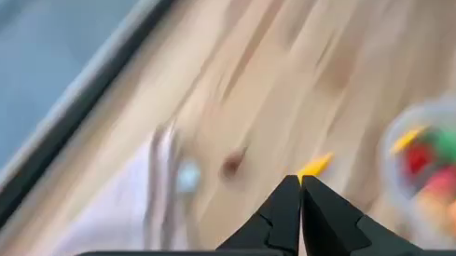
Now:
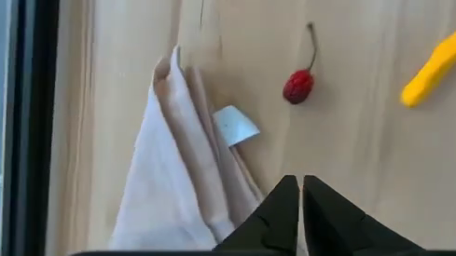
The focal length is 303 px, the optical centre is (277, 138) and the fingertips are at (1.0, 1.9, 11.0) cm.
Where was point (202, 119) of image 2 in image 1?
[171, 165]
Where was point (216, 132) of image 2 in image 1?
[175, 178]
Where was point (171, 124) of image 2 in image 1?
[151, 161]
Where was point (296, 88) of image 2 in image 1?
[232, 161]
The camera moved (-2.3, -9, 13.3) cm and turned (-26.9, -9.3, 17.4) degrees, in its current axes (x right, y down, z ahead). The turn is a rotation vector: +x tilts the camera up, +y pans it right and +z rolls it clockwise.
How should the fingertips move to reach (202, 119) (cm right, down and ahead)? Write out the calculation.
Same point in image 1: (171, 165)
Lens distortion: small
Corrected for the turn = (171, 165) rotated by (26.9, 9.3, -17.4) degrees = (211, 45)
Parallax in y = 45 - 119 = -74 px
Pixels from centre = 45 - 138 = -93 px
Depth = (focal length * move down - pixels from centre * move ahead) / parallax = (303 * (-9) - (-93) * 13.3) / (-74) = (-2727 - (-1236.9)) / (-74) = -1490.1 / (-74) = 20.1 cm
Right of the camera = (x - centre x) * depth / focal length = (202 - 277) * 20.1 / 303 = -5.0 cm
Down from the camera = (y - centre y) * depth / focal length = (119 - 138) * 20.1 / 303 = -1.3 cm
From the fingertips = (right, down, depth) - fingertips = (-5.0, -1.3, 20.1) - (1.0, 1.9, 11.0) = (-6.0, -3.2, 9.1) cm
Between the fingers? no
